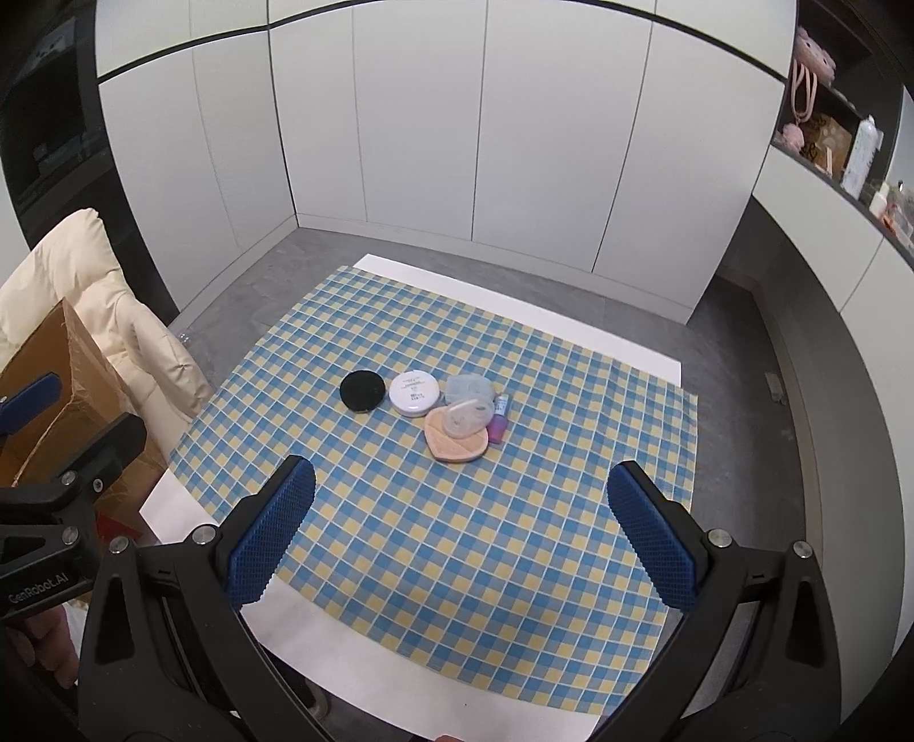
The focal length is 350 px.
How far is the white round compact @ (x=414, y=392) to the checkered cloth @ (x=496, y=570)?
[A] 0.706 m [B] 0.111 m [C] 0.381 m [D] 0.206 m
D
